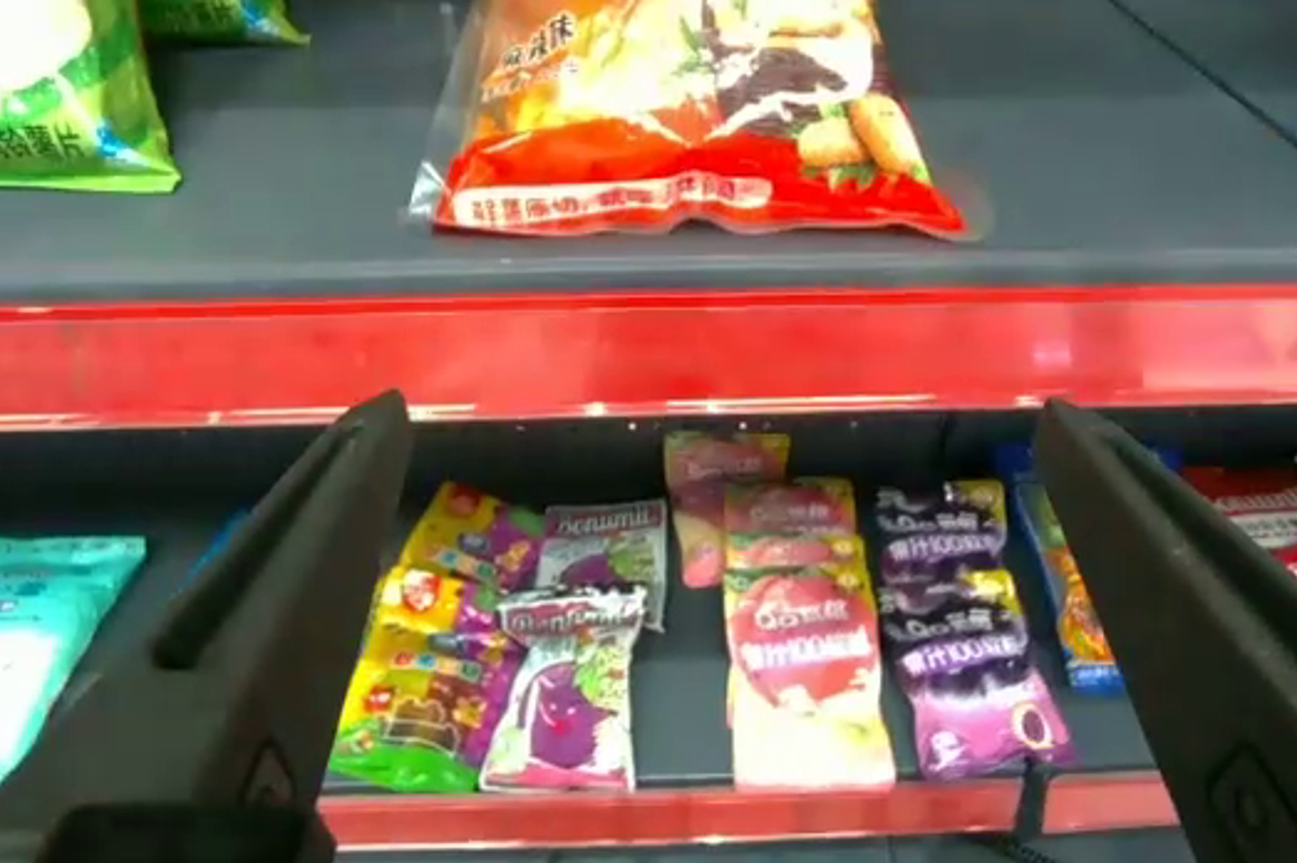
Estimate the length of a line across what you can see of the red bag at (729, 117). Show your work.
True span: about 16.0 cm
Opposite edges: (440, 116), (911, 119)
Span in pixels = sqrt((911 - 440)^2 + (119 - 116)^2) = 471 px
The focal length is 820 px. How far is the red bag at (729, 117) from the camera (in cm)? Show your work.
Distance = focal length * true span / span in pixels = 820 * 16.0 / 471 = 27.9 cm
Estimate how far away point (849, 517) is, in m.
0.69
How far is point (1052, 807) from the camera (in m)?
0.58
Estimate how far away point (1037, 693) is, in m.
0.59
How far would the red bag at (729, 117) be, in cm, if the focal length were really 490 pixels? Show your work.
Distance = focal length * true span / span in pixels = 490 * 16.0 / 471 = 16.6 cm
